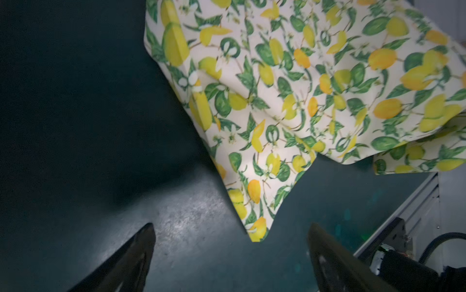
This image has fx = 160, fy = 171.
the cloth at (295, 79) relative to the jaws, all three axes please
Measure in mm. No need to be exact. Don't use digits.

right by sixty-nine millimetres, up by sixty-five millimetres, forward by one hundred fourteen millimetres

